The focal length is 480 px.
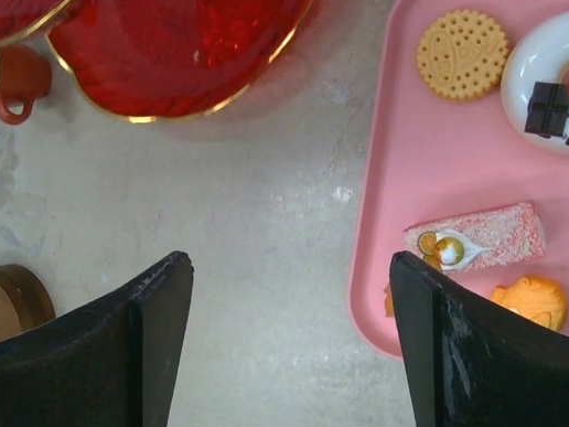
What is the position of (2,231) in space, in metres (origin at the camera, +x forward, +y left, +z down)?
(0.454, 0.265, 0.017)

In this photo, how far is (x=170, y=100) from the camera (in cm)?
30.6

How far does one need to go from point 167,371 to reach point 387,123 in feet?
0.670

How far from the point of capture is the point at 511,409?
6.7 centimetres

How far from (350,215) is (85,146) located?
23.5cm

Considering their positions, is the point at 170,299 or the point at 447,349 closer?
the point at 447,349

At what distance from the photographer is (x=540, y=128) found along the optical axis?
0.215m

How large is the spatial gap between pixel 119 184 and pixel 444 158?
9.84 inches

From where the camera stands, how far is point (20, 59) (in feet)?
1.234

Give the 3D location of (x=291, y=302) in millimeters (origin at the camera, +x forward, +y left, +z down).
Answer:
(321, -5, 60)

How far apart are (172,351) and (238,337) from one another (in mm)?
221

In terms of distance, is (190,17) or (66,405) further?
(190,17)

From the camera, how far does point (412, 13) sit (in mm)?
270

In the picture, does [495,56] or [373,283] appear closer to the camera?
[495,56]

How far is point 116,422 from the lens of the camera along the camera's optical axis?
0.088 meters

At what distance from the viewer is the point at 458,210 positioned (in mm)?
265

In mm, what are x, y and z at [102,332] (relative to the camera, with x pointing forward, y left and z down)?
(84, 32, 21)

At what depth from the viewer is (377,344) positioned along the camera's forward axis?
0.284 metres

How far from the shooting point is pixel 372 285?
0.958 feet

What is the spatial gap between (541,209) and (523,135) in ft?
0.144

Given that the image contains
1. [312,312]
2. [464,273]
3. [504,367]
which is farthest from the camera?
[312,312]

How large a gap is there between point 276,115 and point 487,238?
0.156m

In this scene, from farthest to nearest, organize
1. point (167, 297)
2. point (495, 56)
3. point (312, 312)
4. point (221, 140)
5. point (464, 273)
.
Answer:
point (221, 140), point (312, 312), point (464, 273), point (495, 56), point (167, 297)
